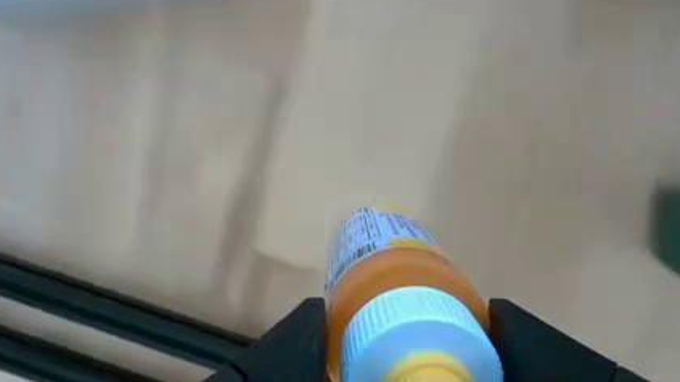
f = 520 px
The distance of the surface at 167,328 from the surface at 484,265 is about twenty centimetres.
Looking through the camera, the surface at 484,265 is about thirty centimetres away.
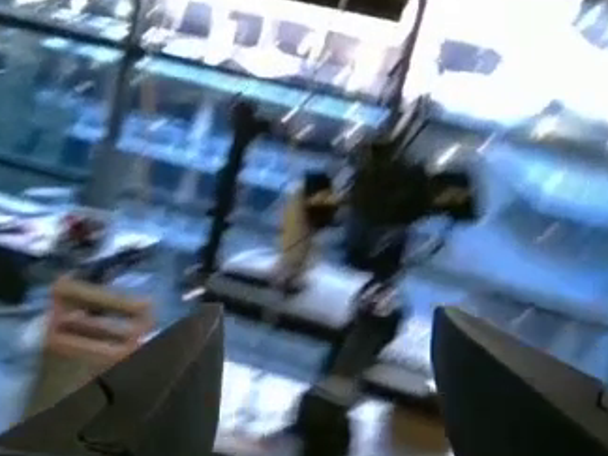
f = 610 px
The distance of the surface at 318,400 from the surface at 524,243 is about two hundred fifty-four centimetres.
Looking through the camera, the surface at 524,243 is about three hundred six centimetres away.
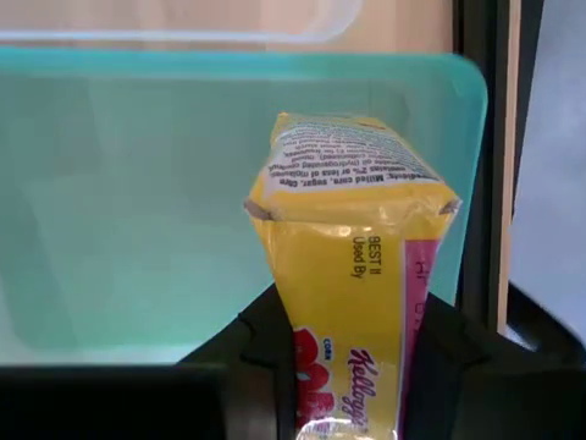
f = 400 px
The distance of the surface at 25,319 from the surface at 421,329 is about twenty-six centimetres.
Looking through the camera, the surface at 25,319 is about twenty-five centimetres away.
